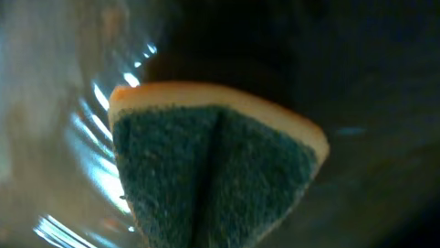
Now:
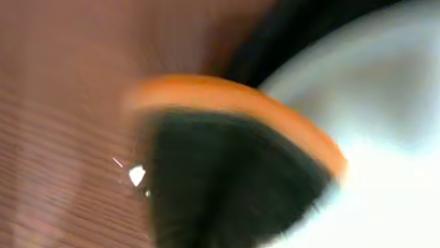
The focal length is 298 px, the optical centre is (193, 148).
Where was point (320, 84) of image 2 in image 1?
out of view
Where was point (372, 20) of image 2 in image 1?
out of view
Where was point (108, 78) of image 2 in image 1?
out of view
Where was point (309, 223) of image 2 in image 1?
out of view
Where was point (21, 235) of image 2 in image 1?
out of view
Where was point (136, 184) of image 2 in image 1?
out of view
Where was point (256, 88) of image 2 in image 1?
out of view
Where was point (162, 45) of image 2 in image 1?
out of view
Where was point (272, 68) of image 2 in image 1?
out of view
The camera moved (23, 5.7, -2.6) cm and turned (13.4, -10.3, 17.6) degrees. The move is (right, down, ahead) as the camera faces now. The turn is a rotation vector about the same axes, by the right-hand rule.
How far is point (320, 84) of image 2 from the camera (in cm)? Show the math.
Match in image 1: out of view, so can't triangulate
Depth by eye ≈ 10.9 cm
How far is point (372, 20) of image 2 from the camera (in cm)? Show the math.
Match in image 1: out of view, so can't triangulate
Depth by eye ≈ 10.1 cm
